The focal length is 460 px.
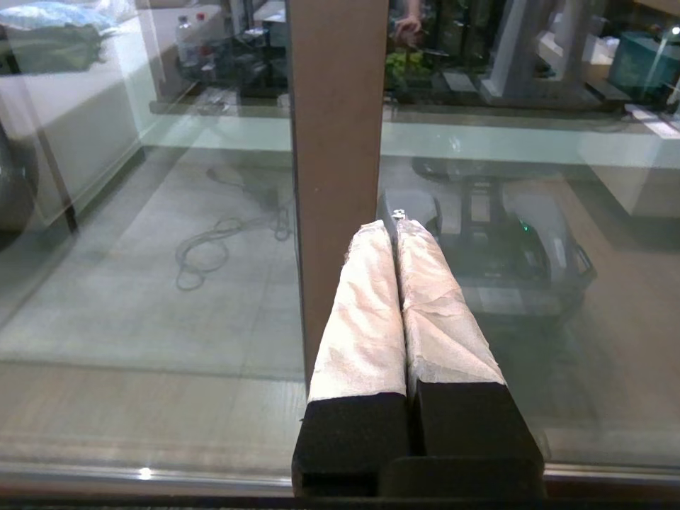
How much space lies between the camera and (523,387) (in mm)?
617

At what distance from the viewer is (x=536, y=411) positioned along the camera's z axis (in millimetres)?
593

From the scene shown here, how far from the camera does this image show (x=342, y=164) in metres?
0.260

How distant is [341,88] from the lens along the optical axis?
23.5 cm

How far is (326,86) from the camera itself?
0.772 feet

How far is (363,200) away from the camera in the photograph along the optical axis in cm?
27.3

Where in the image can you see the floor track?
(109,474)

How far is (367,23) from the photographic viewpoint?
216 mm
